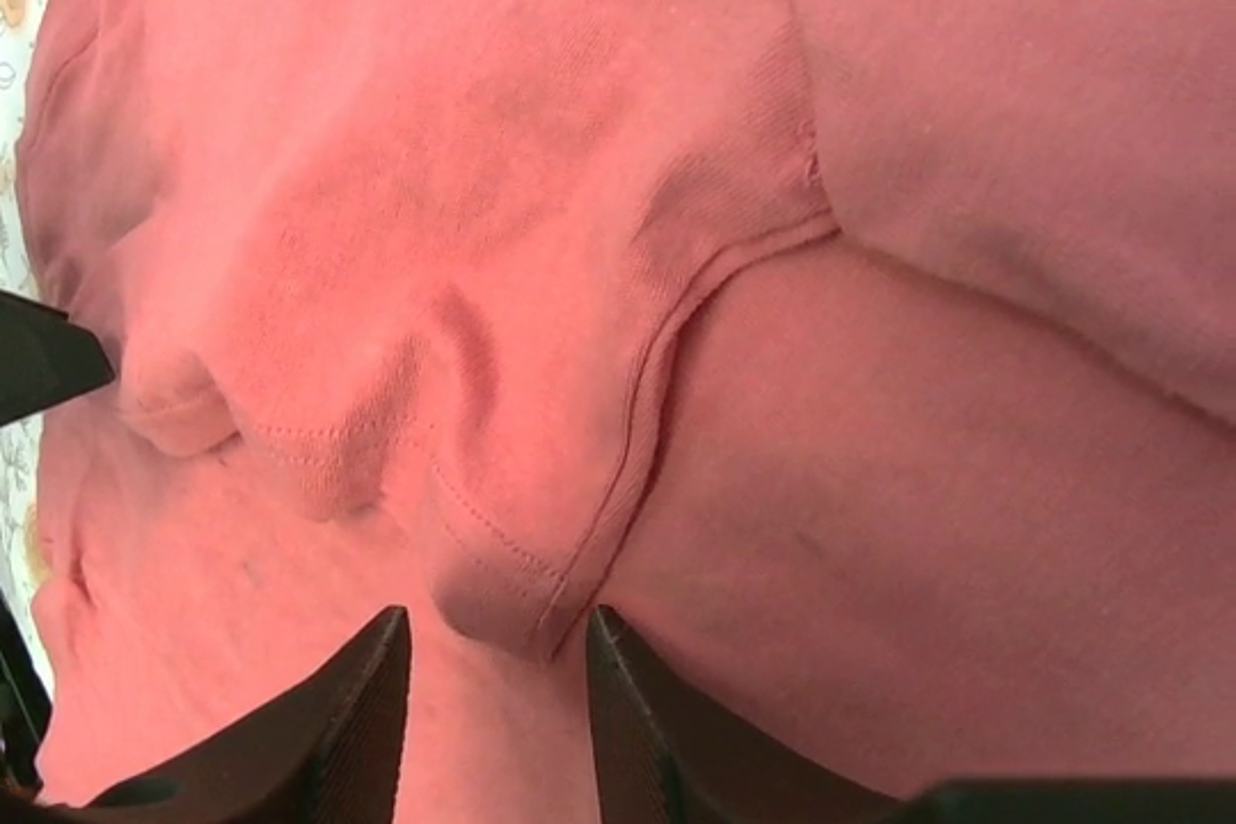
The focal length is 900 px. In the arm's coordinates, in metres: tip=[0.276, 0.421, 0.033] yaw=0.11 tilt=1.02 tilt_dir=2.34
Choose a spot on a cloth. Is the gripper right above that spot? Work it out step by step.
Cloth: pixel (765, 305)
Going straight down, the gripper lands at: (519, 621)
Error right in the picture ≈ 0.040 m
Error up in the picture ≈ 0.050 m
Picture right, in the arm's axes = (cos(yaw), sin(yaw)) = (cos(0.11), sin(0.11)) = (0.994, 0.110)
Picture up, in the arm's axes = (-sin(yaw), cos(yaw)) = (-0.110, 0.994)
Move = error right * picture right + error up * picture up = 0.040 * (0.994, 0.110) + 0.050 * (-0.110, 0.994) = (0.034, 0.054) m
Goal = tip + move = (0.276, 0.421) + (0.034, 0.054) = (0.310, 0.475) m
Distance to move = sqrt(0.034^2 + 0.054^2) = 0.064 m
Lined up (within 0.02 m)? 0.064 >= 0.02, so no
